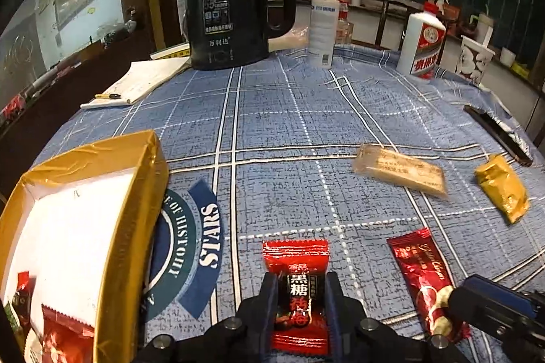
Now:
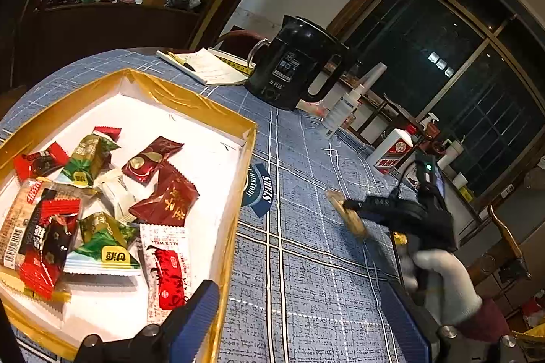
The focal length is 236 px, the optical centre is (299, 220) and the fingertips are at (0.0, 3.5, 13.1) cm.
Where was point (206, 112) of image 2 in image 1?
[100, 160]
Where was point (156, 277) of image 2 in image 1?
out of view
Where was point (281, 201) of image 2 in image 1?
[241, 247]
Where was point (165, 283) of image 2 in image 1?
out of view
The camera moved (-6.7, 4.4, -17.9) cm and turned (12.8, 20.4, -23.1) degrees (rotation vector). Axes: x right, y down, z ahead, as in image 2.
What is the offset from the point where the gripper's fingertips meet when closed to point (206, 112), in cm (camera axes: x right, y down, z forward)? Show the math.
Match in image 1: (100, 160)
Lens distortion: too large to triangulate
Estimated depth: about 28.0 cm
Right of the camera: about -12.7 cm
Down from the camera: about -14.8 cm
From the fingertips = (right, down, depth) - fingertips = (-12.7, -14.8, 28.0) - (0.0, 3.5, 13.1) = (-12.7, -18.3, 14.9) cm
Between the fingers? no
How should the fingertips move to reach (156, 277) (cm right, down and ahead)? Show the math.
Match in image 1: out of view, so can't triangulate
Estimated depth: about 12.6 cm
Right of the camera: about -9.1 cm
Down from the camera: about 3.6 cm
From the fingertips = (right, down, depth) - fingertips = (-9.1, 3.6, 12.6) - (0.0, 3.5, 13.1) = (-9.1, 0.1, -0.5) cm
Between the fingers? no
